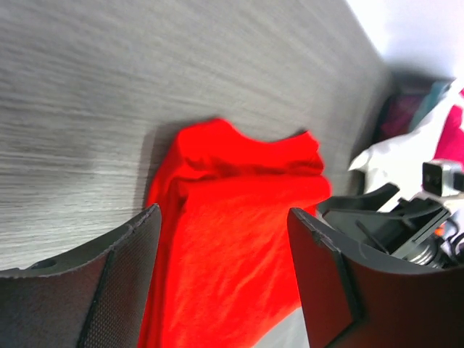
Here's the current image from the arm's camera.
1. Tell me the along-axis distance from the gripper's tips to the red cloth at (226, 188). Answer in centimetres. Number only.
5.0
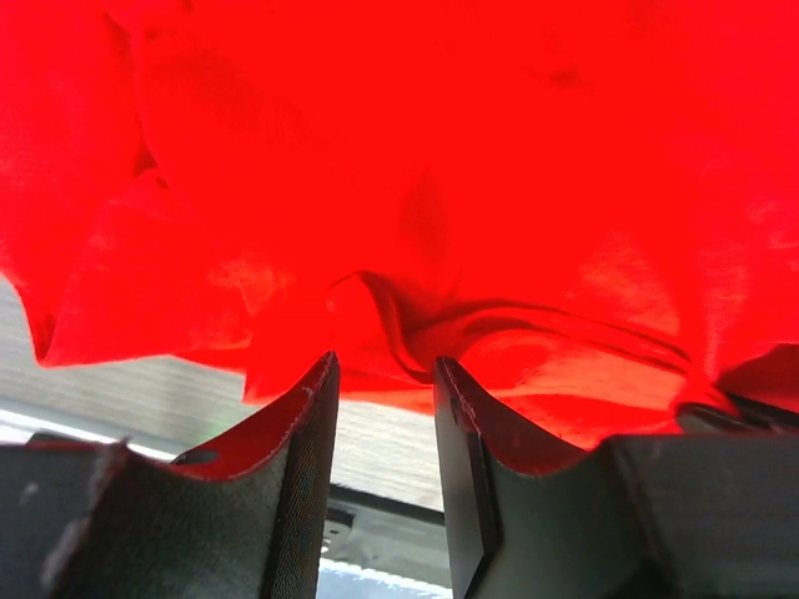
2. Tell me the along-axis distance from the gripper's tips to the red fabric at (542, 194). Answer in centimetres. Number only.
2.1
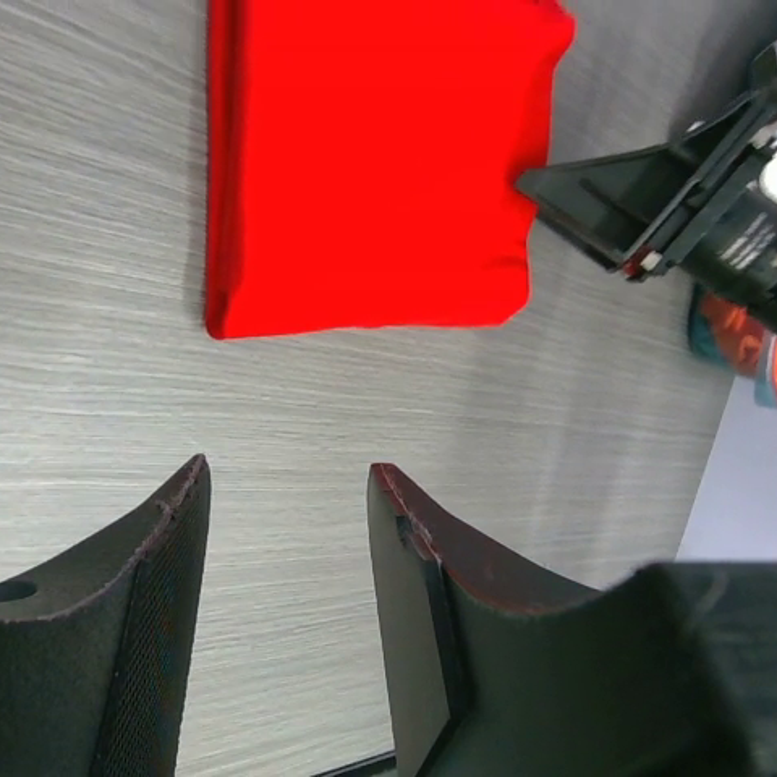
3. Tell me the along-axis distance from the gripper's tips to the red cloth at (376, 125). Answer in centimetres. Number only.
23.9
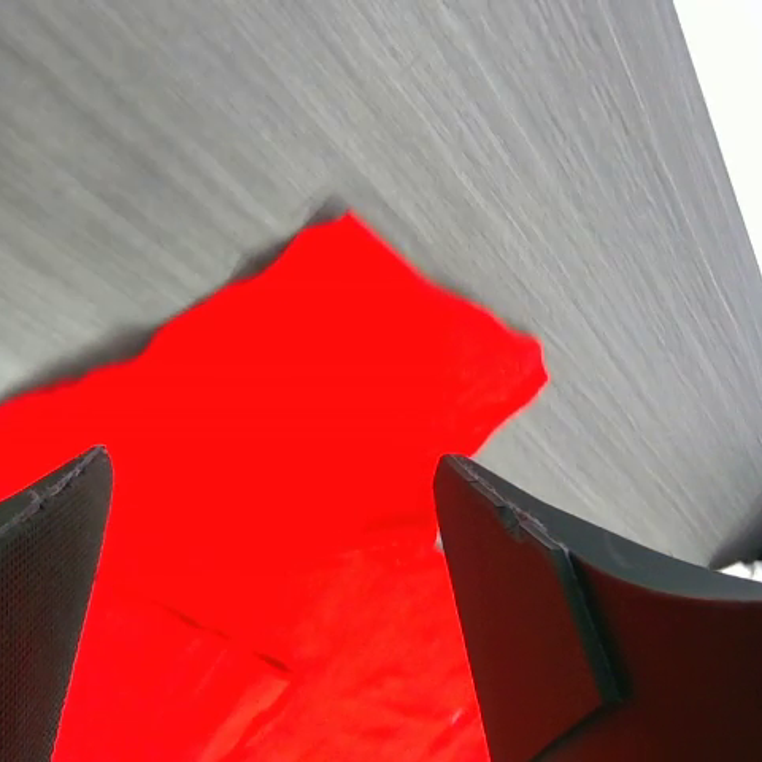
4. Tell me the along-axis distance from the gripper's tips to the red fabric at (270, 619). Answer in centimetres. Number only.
2.4
